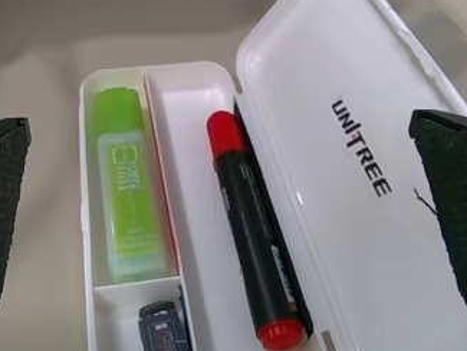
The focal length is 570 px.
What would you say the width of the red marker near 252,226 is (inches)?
0.8in

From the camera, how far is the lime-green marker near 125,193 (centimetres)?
25.5cm

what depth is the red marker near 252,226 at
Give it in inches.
9.5in

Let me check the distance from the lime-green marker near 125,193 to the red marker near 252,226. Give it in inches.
2.3in

